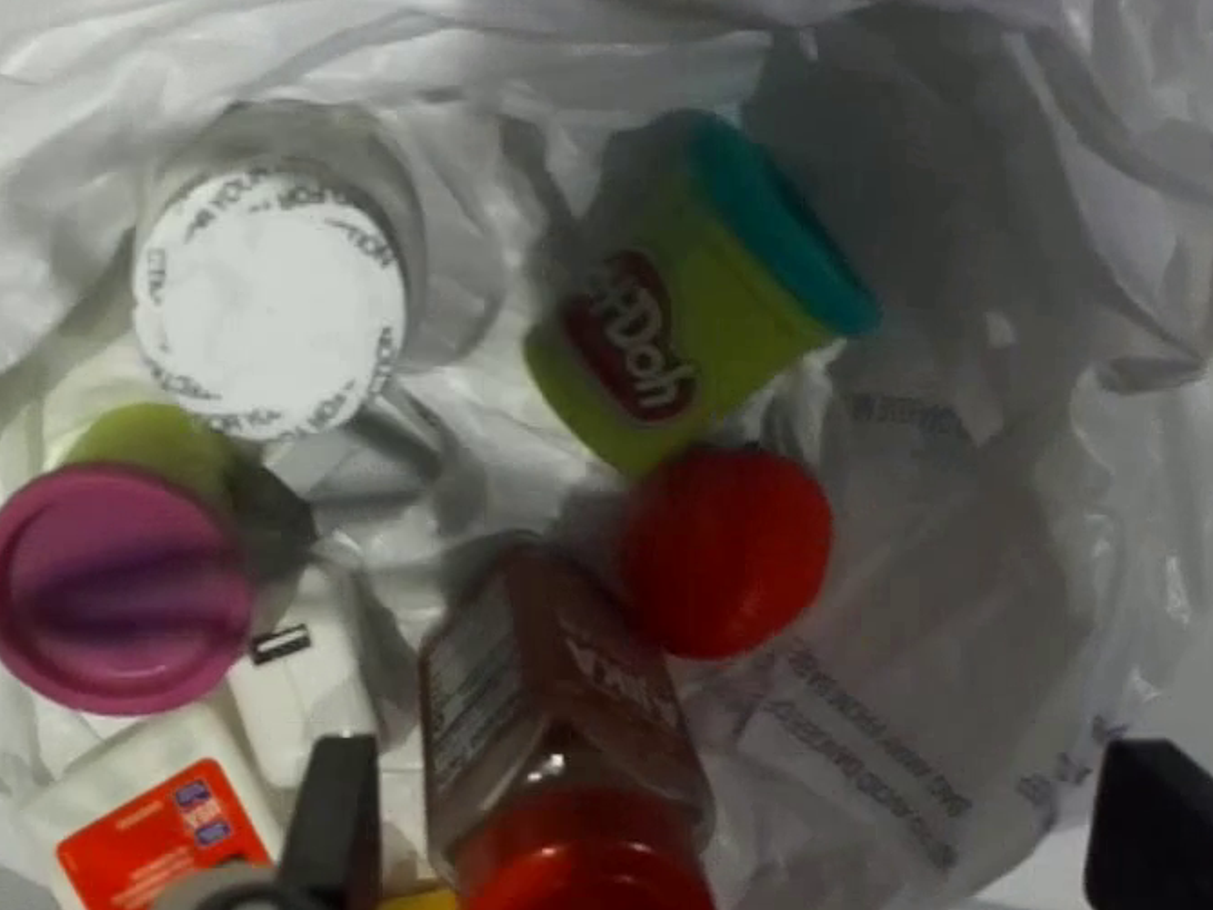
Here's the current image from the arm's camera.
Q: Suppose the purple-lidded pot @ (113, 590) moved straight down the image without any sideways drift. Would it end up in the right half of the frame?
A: no
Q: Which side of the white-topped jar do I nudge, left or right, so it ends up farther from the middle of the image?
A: right
